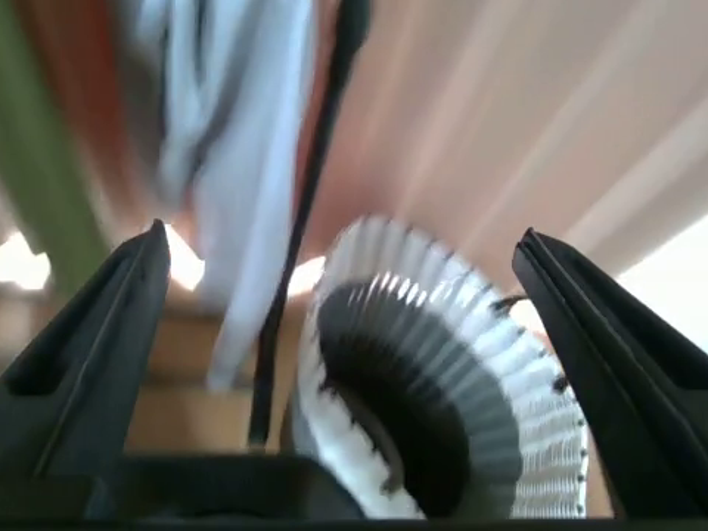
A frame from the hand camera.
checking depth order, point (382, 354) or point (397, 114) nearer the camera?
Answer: Point (397, 114).
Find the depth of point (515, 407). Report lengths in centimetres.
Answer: Somewhere near 81.7 cm.
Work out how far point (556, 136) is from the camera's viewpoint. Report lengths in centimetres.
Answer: Somewhere near 84.8 cm.
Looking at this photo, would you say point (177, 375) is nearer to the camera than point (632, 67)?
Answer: No.
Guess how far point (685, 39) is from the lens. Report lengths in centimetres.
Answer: Roughly 70.8 cm.
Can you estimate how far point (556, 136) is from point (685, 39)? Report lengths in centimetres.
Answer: About 20.5 cm apart.
